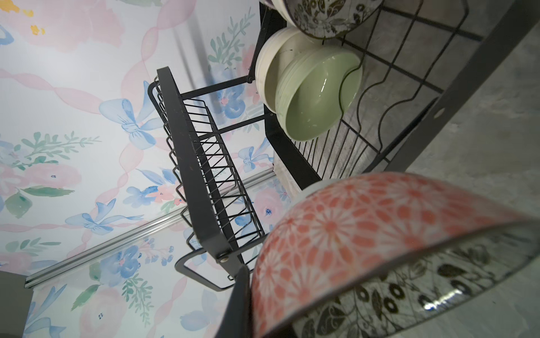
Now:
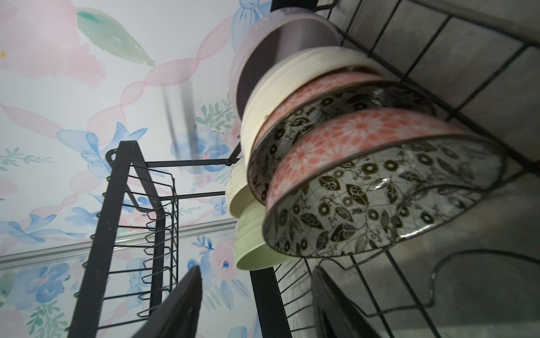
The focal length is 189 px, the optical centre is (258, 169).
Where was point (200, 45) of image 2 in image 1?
out of view
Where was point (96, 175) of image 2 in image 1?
[137, 147]
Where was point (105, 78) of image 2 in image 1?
[124, 32]
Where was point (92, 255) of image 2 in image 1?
[172, 129]
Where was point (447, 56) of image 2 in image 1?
out of view
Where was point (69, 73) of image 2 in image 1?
[95, 36]
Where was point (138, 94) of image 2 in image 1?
[155, 43]
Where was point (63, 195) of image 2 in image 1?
[116, 176]
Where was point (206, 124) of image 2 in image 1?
[218, 61]
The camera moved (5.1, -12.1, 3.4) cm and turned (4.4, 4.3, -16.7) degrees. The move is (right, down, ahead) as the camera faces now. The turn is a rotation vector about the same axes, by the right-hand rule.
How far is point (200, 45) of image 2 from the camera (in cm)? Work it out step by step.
Same point in image 1: out of view, so can't triangulate
Depth ~ 28.2 cm
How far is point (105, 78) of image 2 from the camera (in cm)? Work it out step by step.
Same point in image 1: (124, 32)
Lens distortion: small, but non-square pixels can throw off triangulation
Depth ~ 28.9 cm
